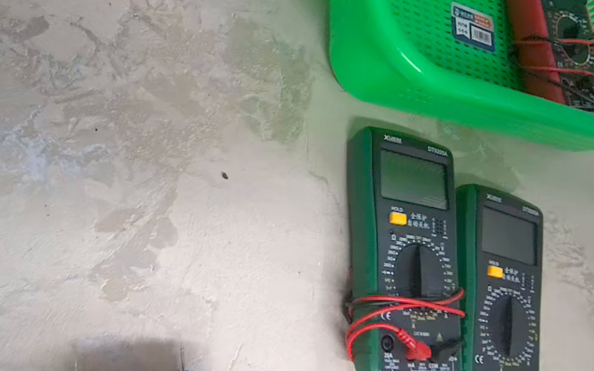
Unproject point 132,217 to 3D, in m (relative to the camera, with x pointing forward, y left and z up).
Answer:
(0.248, 0.100, -0.019)

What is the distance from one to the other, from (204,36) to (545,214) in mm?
344

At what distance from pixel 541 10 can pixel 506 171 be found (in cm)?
13.7

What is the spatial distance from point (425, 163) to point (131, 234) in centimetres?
21.5

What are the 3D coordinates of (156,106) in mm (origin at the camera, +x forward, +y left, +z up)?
(271, 92, 46)

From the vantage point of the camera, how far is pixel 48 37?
0.25m

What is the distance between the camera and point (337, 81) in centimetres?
33.9

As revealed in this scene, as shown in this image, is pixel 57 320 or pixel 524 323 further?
pixel 524 323

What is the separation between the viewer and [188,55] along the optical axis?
28.9 centimetres

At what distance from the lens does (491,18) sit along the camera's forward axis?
430 millimetres

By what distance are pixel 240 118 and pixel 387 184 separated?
0.11 meters

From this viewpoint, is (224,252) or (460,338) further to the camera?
(460,338)

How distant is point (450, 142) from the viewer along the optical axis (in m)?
0.38

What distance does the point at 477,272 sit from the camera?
32.3 centimetres

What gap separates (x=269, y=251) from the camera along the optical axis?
0.28m

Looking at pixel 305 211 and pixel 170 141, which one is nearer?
pixel 170 141

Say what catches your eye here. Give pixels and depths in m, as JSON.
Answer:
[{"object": "blue-and-white label", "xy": [472, 28], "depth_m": 0.413}]

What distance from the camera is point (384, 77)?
0.29m
